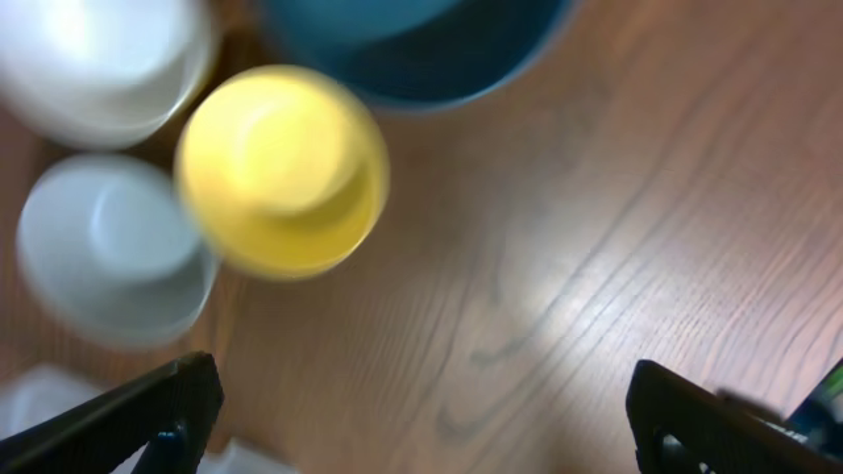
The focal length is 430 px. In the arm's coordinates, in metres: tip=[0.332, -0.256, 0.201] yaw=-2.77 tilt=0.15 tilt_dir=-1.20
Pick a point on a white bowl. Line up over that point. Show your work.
White bowl: at (119, 263)
Going straight down, the gripper lands at: (419, 202)
Error right in the image ~ -0.222 m
Error up in the image ~ -0.047 m
Image right, in the arm's axes = (cos(yaw), sin(yaw)) = (cos(-2.77), sin(-2.77)) = (-0.932, -0.363)
Image up, in the arm's axes = (-sin(yaw), cos(yaw)) = (0.363, -0.932)
Move = error right * image right + error up * image up = -0.222 * (-0.932, -0.363) + (-0.047) * (0.363, -0.932) = (0.190, 0.124) m
Goal = tip + move = (0.332, -0.256) + (0.190, 0.124) = (0.522, -0.132) m
Distance to move = sqrt(0.190**2 + 0.124**2) = 0.227 m
Lined up before moving (within 0.02 m)? 0.227 >= 0.02, so no
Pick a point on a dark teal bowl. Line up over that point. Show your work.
Dark teal bowl: at (419, 53)
Going straight down, the gripper lands at: (419, 202)
Error right in the image ~ 0.000 m
Error up in the image ~ 0.097 m
Image right, in the arm's axes = (cos(yaw), sin(yaw)) = (cos(-2.77), sin(-2.77)) = (-0.932, -0.363)
Image up, in the arm's axes = (-sin(yaw), cos(yaw)) = (0.363, -0.932)
Move = error right * image right + error up * image up = 0.000 * (-0.932, -0.363) + 0.097 * (0.363, -0.932) = (0.035, -0.090) m
Goal = tip + move = (0.332, -0.256) + (0.035, -0.090) = (0.367, -0.346) m
Distance to move = sqrt(0.035**2 + (-0.090)**2) = 0.097 m
Lined up before moving (within 0.02 m)? 0.097 >= 0.02, so no
